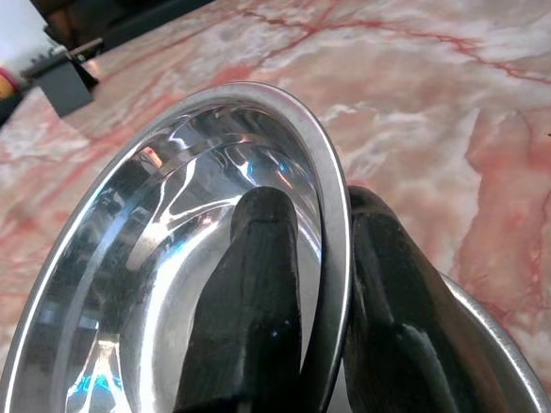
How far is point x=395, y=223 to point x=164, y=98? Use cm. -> 48.7
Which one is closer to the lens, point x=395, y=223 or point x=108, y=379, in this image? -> point x=395, y=223
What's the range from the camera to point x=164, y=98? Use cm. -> 50.6
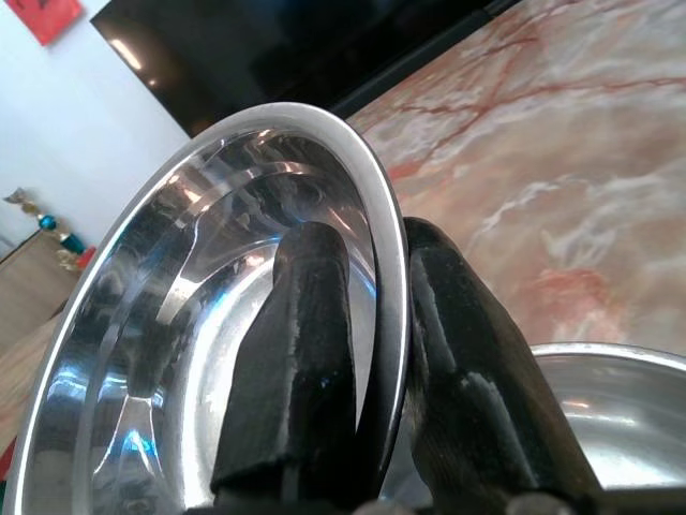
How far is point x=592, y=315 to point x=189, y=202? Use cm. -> 19.5
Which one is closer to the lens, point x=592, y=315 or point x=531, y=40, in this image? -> point x=592, y=315
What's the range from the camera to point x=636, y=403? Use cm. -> 14.5
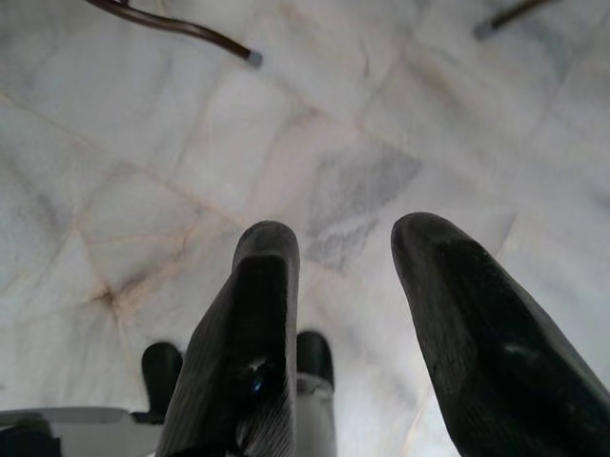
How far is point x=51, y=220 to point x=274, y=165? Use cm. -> 41.6
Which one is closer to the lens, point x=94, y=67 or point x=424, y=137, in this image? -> point x=424, y=137
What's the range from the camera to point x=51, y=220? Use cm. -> 69.4
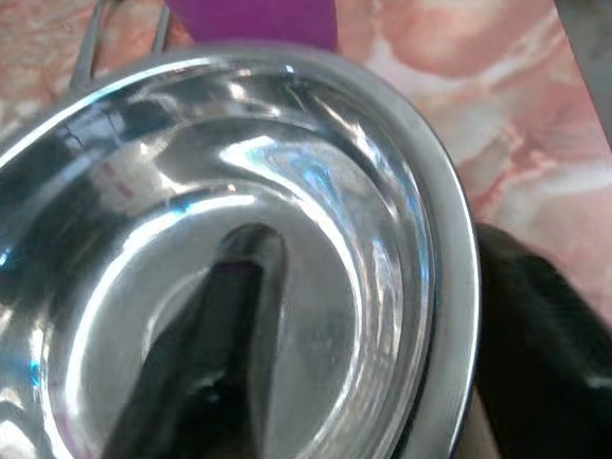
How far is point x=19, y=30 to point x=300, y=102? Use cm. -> 25.4
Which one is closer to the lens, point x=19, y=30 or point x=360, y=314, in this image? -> point x=360, y=314
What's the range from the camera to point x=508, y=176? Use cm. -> 13.0
